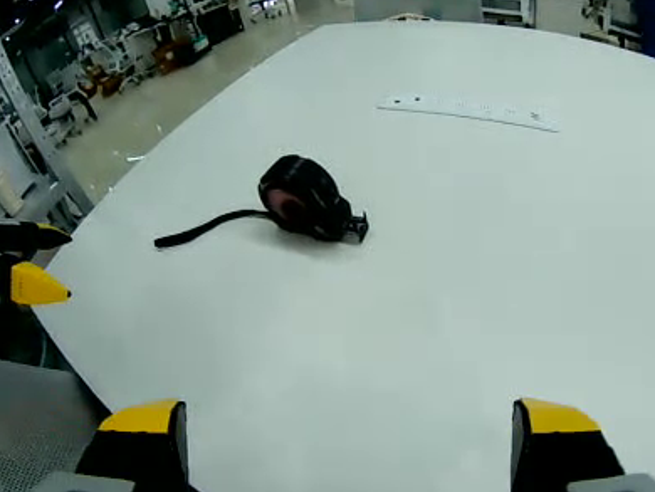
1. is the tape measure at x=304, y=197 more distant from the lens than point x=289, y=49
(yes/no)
no
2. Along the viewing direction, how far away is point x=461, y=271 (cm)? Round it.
32 cm
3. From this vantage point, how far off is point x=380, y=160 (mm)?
462 mm
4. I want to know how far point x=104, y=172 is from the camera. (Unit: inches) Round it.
97 in
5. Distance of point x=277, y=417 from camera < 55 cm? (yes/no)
yes
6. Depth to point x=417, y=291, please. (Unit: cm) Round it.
32 cm
